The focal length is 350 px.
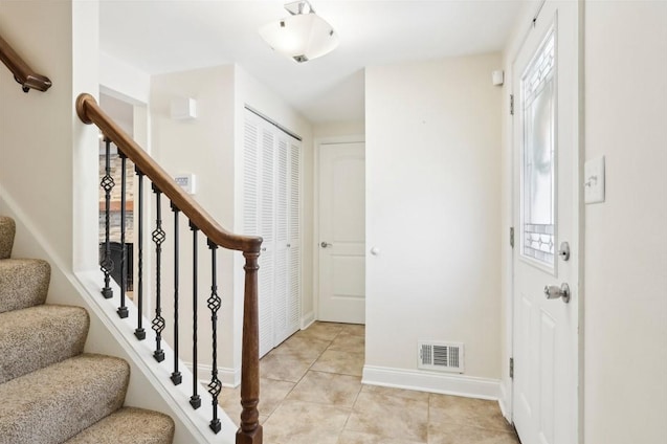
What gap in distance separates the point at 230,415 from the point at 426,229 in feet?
5.81

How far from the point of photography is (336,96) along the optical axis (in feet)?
11.1

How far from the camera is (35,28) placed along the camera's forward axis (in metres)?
1.56

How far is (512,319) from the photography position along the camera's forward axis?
212 cm

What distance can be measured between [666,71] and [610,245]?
431 mm

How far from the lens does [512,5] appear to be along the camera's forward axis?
192cm

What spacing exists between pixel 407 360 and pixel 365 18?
229cm

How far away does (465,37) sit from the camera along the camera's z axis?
224 cm

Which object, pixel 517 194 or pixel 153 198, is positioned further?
pixel 153 198

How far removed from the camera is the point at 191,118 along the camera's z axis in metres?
2.73

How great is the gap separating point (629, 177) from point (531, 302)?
1.08m

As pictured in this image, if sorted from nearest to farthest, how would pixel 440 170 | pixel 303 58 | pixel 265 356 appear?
pixel 303 58
pixel 440 170
pixel 265 356

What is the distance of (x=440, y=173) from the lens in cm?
253

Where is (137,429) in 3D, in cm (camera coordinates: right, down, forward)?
(-68, 72, 123)

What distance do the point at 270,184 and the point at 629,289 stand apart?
2.88 metres

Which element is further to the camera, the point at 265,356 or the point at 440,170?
the point at 265,356

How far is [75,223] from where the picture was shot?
1513 mm

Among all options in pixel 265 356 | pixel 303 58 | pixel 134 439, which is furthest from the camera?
pixel 265 356

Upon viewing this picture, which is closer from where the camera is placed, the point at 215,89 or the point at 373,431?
the point at 373,431

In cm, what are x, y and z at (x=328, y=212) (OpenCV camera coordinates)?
(-6, -12, 434)

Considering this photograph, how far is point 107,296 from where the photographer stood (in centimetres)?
152

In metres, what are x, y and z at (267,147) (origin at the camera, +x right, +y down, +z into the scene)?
(-0.61, -0.69, 3.28)

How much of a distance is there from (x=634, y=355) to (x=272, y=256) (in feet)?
9.43
